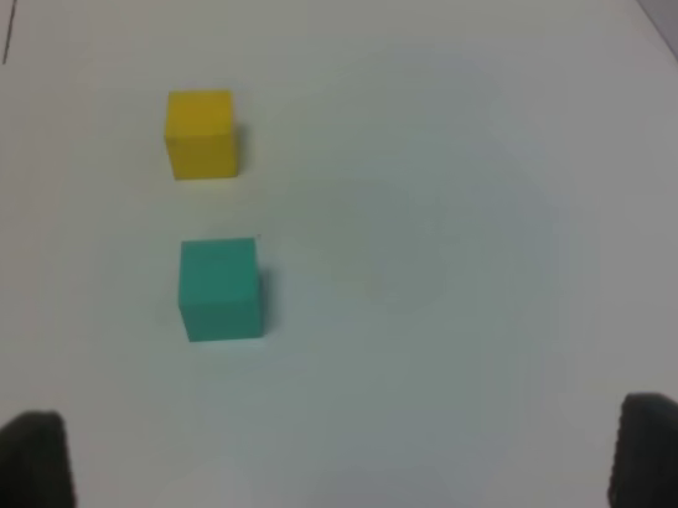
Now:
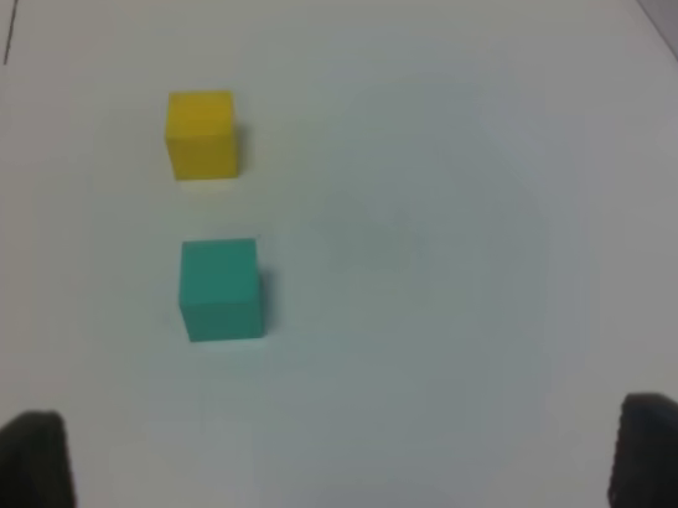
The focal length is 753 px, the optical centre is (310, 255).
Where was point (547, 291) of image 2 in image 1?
[547, 290]
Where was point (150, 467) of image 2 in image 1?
[150, 467]
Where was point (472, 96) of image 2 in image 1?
[472, 94]
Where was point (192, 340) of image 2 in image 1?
[191, 340]
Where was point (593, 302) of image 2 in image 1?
[593, 301]
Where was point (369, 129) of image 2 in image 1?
[369, 128]
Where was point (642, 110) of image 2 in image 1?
[642, 108]
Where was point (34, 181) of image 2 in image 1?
[33, 181]
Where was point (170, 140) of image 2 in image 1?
[169, 139]
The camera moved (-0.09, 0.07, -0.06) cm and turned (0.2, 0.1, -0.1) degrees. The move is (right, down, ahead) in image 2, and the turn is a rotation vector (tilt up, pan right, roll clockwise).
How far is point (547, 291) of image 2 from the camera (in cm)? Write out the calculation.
In image 1: (547, 290)
Lens distortion: small
Without the rotation = (547, 290) rotated by (-0.2, -0.1, 0.1) degrees = (546, 293)
Shift in y = 293 - 291 = 2 px, too small to triangulate
Depth ≈ 42.4 cm
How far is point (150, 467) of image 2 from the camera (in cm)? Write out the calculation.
In image 1: (150, 467)
Lens distortion: small
Without the rotation = (150, 467) rotated by (-0.2, -0.1, 0.1) degrees = (148, 470)
Shift in y = 470 - 467 = 3 px, too small to triangulate
Depth ≈ 35.9 cm
